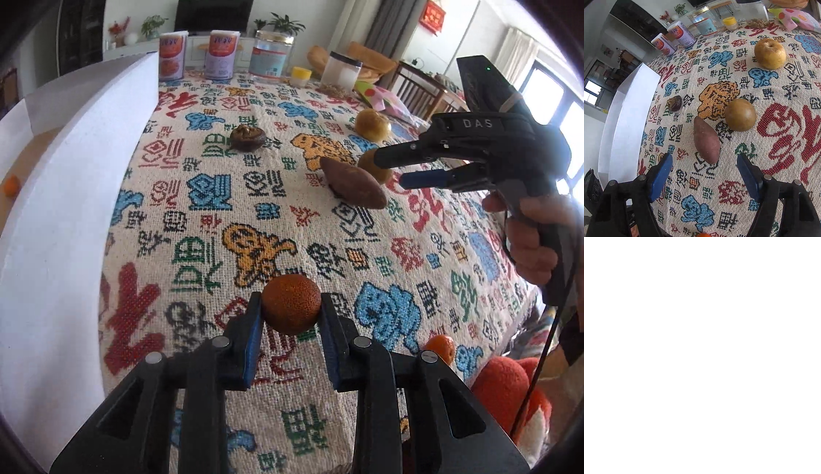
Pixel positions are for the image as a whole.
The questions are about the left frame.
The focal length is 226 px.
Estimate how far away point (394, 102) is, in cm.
48.4
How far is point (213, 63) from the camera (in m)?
0.35
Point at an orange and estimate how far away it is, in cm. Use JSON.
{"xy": [290, 303], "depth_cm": 10.3}
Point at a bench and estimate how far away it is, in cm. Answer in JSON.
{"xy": [417, 91], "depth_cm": 156.0}
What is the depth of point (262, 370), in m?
0.13
